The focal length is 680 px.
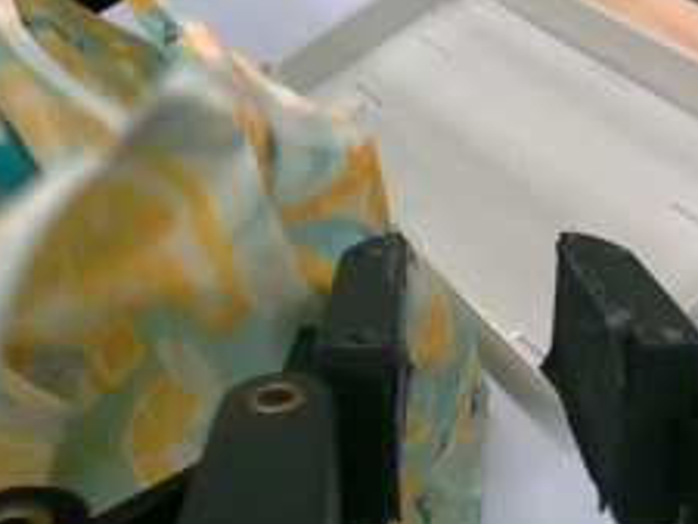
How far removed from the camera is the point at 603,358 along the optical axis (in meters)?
0.079

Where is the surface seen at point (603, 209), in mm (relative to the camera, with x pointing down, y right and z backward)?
(-30, 146, -372)

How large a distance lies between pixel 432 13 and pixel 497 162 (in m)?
0.163

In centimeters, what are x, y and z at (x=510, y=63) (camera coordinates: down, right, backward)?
(-13.9, 11.3, -46.0)

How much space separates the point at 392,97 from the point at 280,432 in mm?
430

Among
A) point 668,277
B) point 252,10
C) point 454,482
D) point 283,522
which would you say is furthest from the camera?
point 252,10

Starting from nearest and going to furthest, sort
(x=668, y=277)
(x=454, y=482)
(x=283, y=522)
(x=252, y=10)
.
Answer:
(x=283, y=522)
(x=454, y=482)
(x=668, y=277)
(x=252, y=10)

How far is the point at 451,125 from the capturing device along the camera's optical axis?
443 millimetres

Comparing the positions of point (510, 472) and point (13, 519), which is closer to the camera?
point (13, 519)

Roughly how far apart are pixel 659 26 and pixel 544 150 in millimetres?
160

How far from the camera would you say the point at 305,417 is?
0.069 metres

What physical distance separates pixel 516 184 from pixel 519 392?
0.134 m

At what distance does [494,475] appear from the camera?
31.0 centimetres

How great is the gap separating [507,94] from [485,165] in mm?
64

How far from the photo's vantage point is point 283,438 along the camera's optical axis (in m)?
0.066

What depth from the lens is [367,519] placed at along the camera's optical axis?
8.0 centimetres

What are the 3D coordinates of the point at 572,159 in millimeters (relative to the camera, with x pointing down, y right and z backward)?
(-63, 137, -399)

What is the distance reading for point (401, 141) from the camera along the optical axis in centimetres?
44.9

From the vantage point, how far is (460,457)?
0.300 metres

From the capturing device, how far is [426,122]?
452mm

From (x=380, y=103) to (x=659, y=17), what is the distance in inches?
8.63

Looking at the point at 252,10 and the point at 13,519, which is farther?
the point at 252,10
